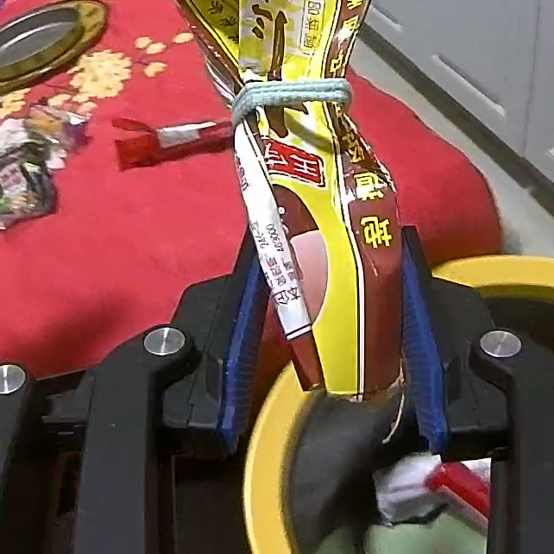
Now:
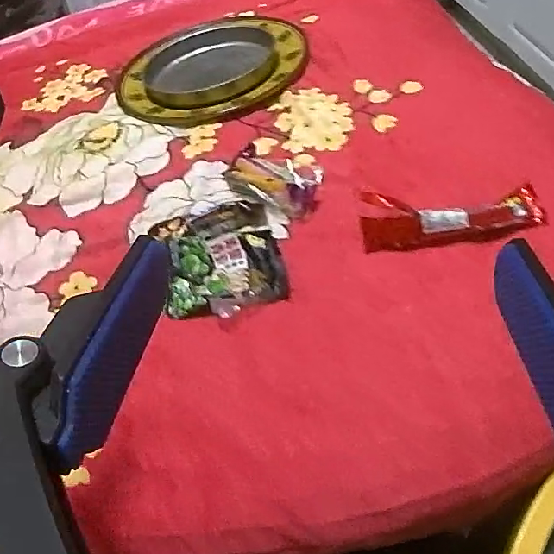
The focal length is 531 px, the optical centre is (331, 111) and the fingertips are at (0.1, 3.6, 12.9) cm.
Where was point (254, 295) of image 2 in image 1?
[29, 211]
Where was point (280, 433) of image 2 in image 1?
[37, 317]
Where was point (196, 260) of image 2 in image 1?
out of view
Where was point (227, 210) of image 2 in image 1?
[18, 151]
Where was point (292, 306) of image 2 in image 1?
[57, 218]
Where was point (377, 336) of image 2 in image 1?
[118, 234]
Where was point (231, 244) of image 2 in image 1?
[14, 173]
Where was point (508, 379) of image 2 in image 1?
[211, 257]
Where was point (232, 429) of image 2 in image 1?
[4, 317]
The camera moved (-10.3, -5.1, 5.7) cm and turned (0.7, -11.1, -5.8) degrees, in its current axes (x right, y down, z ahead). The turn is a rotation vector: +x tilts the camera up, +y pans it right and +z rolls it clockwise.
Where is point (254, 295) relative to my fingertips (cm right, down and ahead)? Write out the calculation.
Match in image 1: (29, 211)
Lens distortion: large, but it mostly cancels out here
With the camera's turn undone = (29, 211) rotated by (-0.7, 11.1, 5.8) degrees = (145, 185)
Disparity in y = 185 - 295 = -110 px
Pixels from centre = 185 - 111 = 74 px
Depth = (focal length × move down - pixels from centre × move ahead) / disparity = (531 × (-5.1) - 74 × 5.7) / (-110) = (-2708.1 - 421.8) / (-110) = -3129.9 / (-110) = 28.5 cm
Right of the camera ≈ -4.4 cm
Down from the camera ≈ 10.4 cm
From the fingertips = (right, down, depth) - fingertips = (-4.4, 10.4, 28.5) - (0.1, 3.6, 12.9) = (-4.5, 6.8, 15.6) cm
Between the fingers? no
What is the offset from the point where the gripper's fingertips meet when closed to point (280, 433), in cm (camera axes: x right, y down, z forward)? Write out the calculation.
Match in image 1: (37, 317)
Lens distortion: too large to triangulate
Estimated depth ≈ 22.2 cm
Right of the camera ≈ -2.5 cm
Down from the camera ≈ 15.6 cm
From the fingertips = (right, down, depth) - fingertips = (-2.5, 15.6, 22.2) - (0.1, 3.6, 12.9) = (-2.6, 12.0, 9.3) cm
Between the fingers? no
